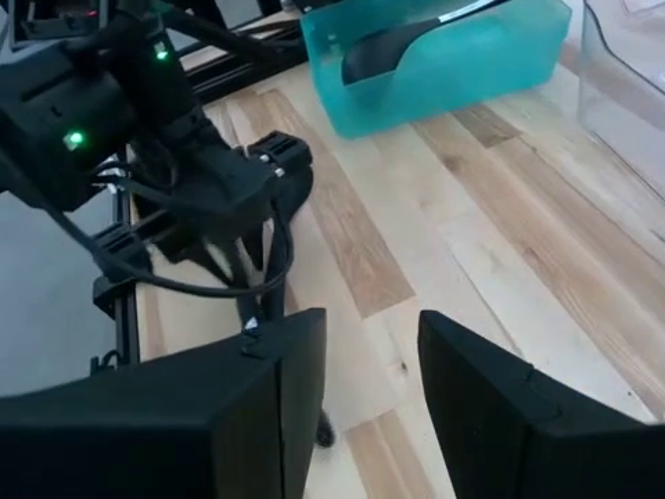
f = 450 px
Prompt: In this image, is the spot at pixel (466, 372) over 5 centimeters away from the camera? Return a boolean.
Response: true

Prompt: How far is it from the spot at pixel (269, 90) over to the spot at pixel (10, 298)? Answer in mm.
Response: 1851

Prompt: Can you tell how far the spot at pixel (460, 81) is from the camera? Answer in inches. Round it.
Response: 18

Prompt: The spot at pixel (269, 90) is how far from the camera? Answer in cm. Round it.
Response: 60

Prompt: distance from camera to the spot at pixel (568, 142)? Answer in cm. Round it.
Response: 41

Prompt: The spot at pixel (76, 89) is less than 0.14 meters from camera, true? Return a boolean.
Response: false

